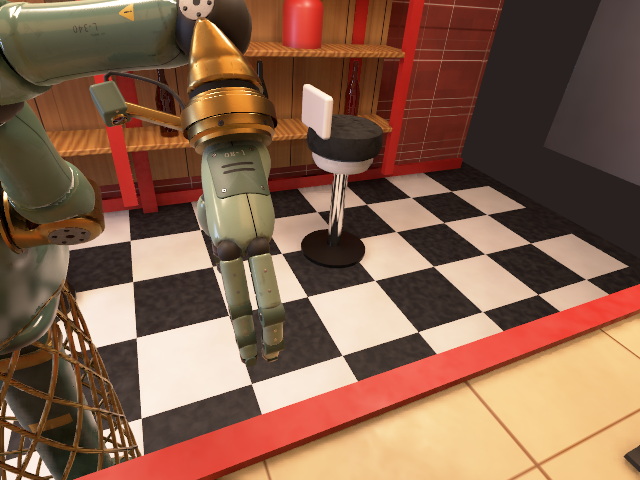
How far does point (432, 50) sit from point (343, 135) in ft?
5.836

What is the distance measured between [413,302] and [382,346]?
411mm

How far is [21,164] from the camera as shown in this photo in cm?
37.9

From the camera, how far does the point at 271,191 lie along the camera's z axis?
3265 millimetres

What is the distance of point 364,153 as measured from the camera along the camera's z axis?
6.796ft

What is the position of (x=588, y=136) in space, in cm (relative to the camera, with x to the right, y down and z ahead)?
(304.4, -117.3, 438.4)

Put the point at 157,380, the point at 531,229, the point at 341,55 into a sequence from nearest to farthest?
the point at 157,380 → the point at 341,55 → the point at 531,229

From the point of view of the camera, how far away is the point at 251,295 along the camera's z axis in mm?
2195

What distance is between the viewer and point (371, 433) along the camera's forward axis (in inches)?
20.20

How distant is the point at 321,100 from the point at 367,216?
1282 millimetres

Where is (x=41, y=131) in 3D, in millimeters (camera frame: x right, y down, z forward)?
(-277, -108, 385)

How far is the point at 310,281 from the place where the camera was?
7.676ft

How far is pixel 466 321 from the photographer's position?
2.138 metres

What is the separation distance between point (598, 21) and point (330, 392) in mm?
5259

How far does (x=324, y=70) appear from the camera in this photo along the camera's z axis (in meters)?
2.860

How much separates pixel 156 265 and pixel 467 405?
217.4cm

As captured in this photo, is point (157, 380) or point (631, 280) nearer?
point (157, 380)

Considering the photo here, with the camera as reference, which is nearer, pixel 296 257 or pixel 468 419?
pixel 468 419

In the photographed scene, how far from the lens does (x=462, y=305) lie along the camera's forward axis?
2.251 metres

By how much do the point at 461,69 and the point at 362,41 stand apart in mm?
1113

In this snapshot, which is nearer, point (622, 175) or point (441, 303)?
point (441, 303)

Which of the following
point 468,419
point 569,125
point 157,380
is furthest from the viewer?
point 569,125

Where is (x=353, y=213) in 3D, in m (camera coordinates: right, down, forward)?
(0.268, -0.212, 3.089)
